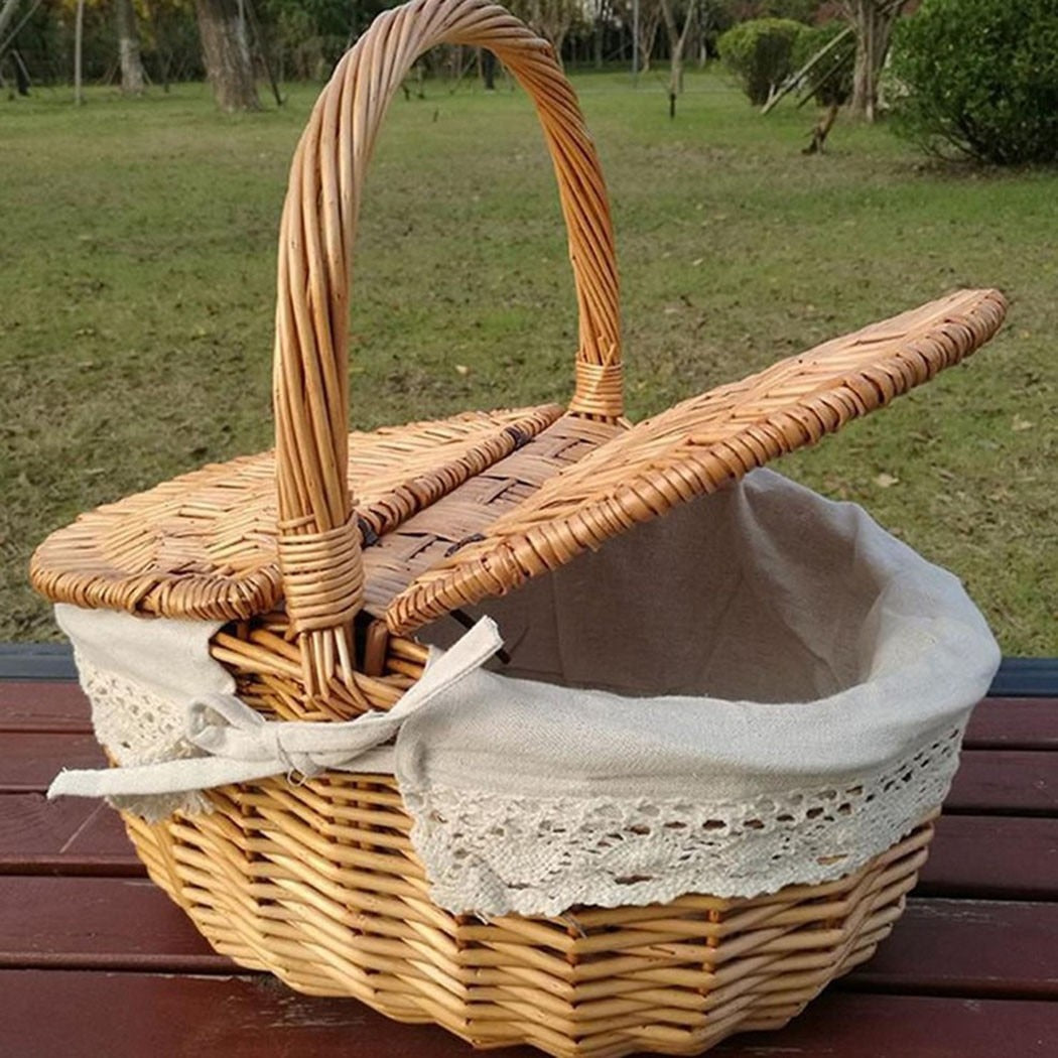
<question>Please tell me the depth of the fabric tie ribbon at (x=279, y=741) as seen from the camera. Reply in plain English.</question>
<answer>Roughly 0.729 m from the viewpoint.</answer>
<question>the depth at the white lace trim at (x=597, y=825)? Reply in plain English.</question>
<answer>Depth: 0.713 m.</answer>
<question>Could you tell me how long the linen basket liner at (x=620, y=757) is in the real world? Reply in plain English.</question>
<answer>0.355 m end to end.</answer>
